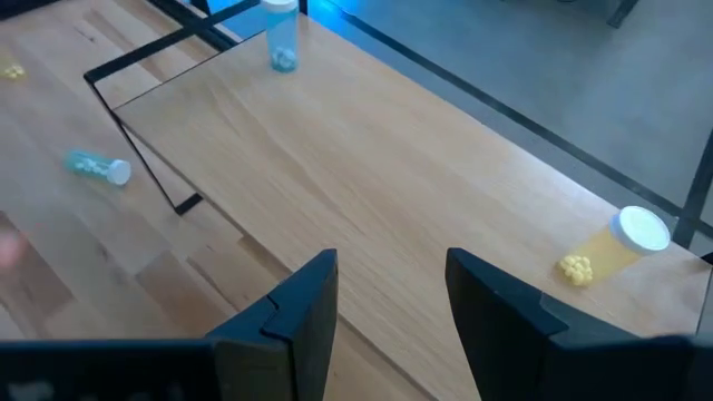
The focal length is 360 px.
(1) Where the blue bottle near x=279, y=22 is the reference, is the yellow medicine bottle near x=635, y=235 right or left of it in the photo? Format: JSON
Solution: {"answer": "right"}
(2) Can you tell whether the blue bottle near x=279, y=22 is farther from the camera or closer to it than the yellow medicine bottle near x=635, y=235? Format: JSON
Solution: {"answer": "farther"}
(3) Quick question: up or down in the image to get the gripper away from the blue bottle near x=279, y=22? Format: JSON
Solution: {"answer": "down"}
